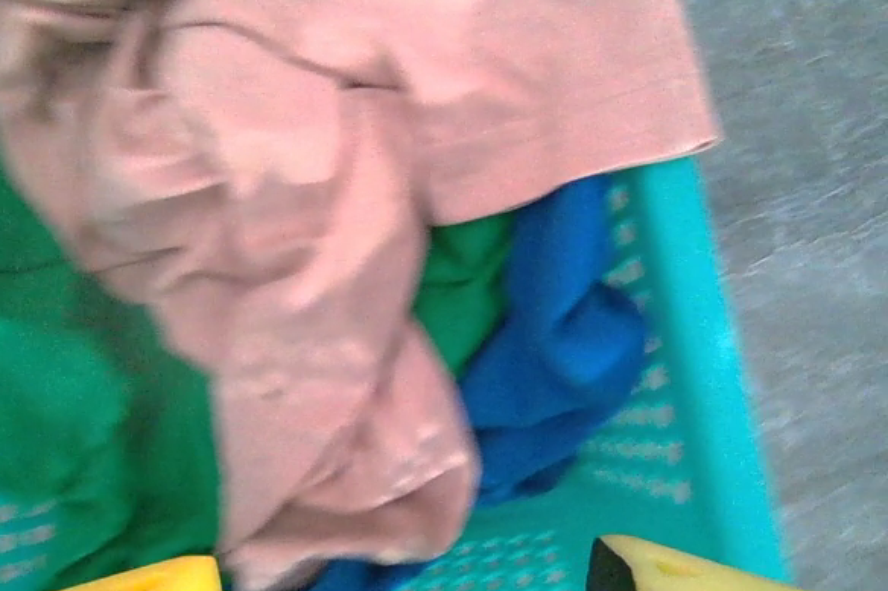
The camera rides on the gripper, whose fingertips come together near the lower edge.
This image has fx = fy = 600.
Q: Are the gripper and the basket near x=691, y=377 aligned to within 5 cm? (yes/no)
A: No.
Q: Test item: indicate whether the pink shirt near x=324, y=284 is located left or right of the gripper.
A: Left.
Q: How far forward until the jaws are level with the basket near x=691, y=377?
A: 6.9 cm.
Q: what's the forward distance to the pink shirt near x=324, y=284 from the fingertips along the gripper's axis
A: 10.2 cm.
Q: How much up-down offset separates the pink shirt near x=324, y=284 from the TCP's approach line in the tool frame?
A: 1.0 cm up.
